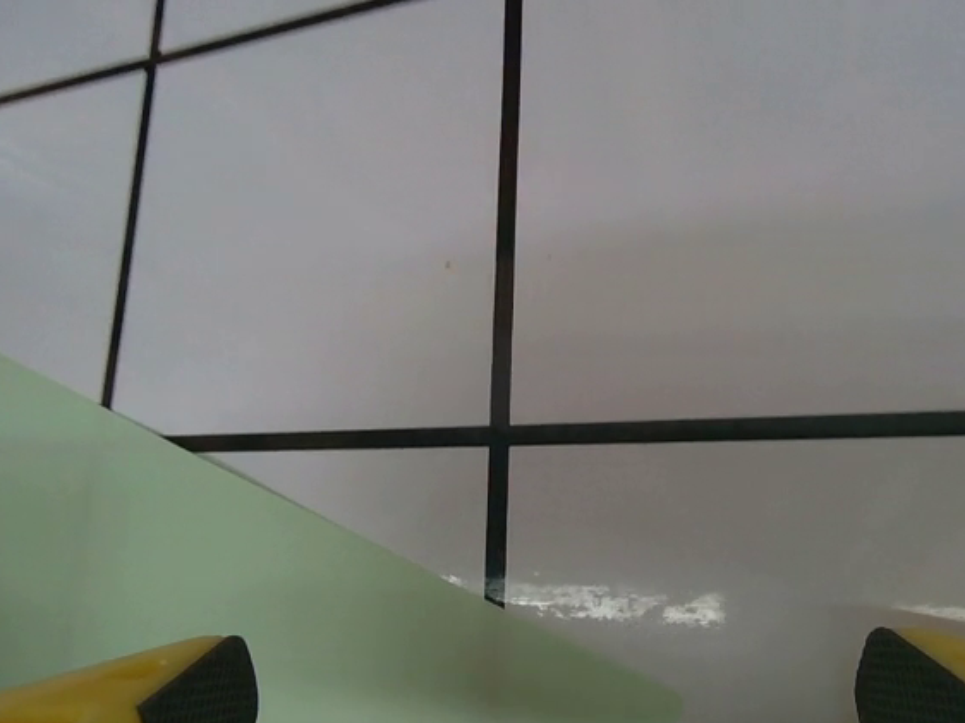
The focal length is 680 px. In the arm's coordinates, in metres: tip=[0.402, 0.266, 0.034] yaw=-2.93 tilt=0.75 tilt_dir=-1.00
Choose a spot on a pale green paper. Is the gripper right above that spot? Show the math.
Pale green paper: at (424, 704)
Spot straight below the gripper: (596, 652)
Gap right in the picture ≈ -0.032 m
Gap up in the picture ≈ -0.010 m
Picture right, in the arm's axes = (cos(yaw), sin(yaw)) = (cos(-2.93), sin(-2.93)) = (-0.978, -0.210)
Picture up, in the arm's axes = (-sin(yaw), cos(yaw)) = (0.210, -0.978)
Move = gap right * picture right + gap up * picture up = -0.032 * (-0.978, -0.210) + (-0.010) * (0.210, -0.978) = (0.029, 0.017) m
Target = tip + move = (0.402, 0.266) + (0.029, 0.017) = (0.431, 0.283) m
Distance to move = sqrt(0.029^2 + 0.017^2) = 0.034 m
Lined up (within 0.02 m)? 0.034 >= 0.02, so no
